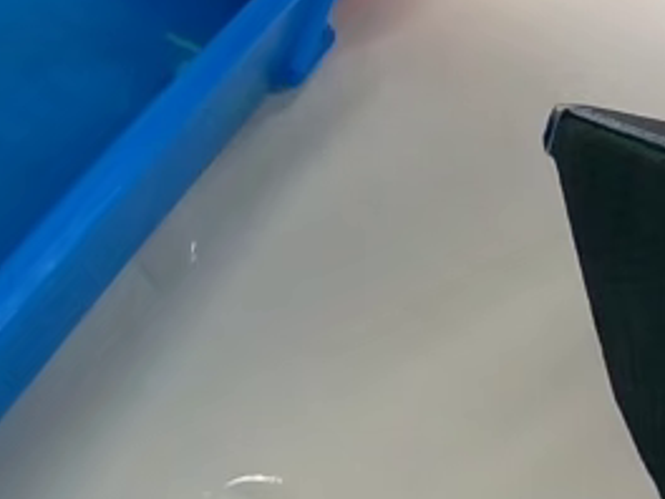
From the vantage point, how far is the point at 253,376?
260 mm

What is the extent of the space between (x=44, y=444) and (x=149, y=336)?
0.041 metres

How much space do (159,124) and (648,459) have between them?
14.5 cm

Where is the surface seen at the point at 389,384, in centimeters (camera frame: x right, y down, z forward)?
(1.4, 3.6, 27.5)

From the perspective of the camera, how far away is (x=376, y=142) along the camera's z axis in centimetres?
34.0

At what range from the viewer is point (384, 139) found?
34.2cm

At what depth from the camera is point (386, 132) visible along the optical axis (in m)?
0.345

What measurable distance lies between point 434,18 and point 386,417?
0.190 m

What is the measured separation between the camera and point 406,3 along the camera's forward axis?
399 mm

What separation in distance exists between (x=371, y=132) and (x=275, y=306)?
0.090 meters

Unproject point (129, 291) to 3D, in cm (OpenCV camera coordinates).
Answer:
(-5.5, 1.1, 26.3)

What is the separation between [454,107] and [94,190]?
20.1cm

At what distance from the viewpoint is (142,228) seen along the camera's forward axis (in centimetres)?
26.3

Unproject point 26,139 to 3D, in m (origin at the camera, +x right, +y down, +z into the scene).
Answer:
(-0.088, -0.031, 0.274)

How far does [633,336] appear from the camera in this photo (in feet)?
0.299

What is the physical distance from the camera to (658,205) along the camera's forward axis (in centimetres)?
8.7

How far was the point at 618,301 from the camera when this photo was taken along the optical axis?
3.68 inches
